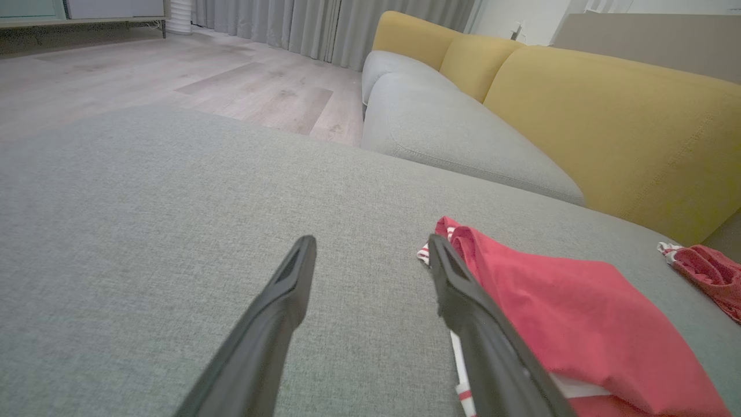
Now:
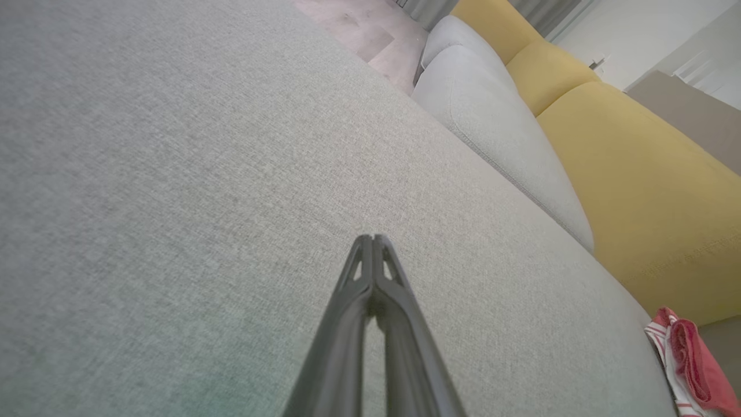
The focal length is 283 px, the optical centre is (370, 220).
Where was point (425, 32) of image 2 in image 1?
[358, 74]
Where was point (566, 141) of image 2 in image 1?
[517, 110]
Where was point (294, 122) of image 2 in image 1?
[217, 218]
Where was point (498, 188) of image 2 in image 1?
[444, 187]
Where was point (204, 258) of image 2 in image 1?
[151, 369]
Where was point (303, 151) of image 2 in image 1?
[229, 240]
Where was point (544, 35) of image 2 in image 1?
[461, 29]
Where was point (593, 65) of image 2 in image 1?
[513, 35]
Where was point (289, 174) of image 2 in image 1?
[218, 265]
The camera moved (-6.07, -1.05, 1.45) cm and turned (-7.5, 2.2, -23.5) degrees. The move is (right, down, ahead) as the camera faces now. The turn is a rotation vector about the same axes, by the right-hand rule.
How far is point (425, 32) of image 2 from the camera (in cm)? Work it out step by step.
Same point in image 1: (358, 74)
Lens distortion: small
Without the rotation = (358, 74) rotated by (7.5, -2.2, 23.5) degrees = (418, 31)
Disparity in x = 418 - 425 = -7 px, too small to triangulate
Estimated depth ≈ 293.9 cm
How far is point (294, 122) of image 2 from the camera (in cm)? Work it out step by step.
Same point in image 1: (217, 218)
Lens distortion: small
Without the rotation = (217, 218) rotated by (7.5, -2.2, 23.5) degrees = (221, 115)
Disparity in x = 221 - 294 = -73 px
Pixels from centre = 221 - 370 = -149 px
Depth = (focal length * move right - pixels from centre * move ahead) / disparity = (283 * (-6.07) - (-149) * 1.45) / (-73) = (-1717.81 - (-216.05)) / (-73) = -1501.76 / (-73) = 20.6 cm
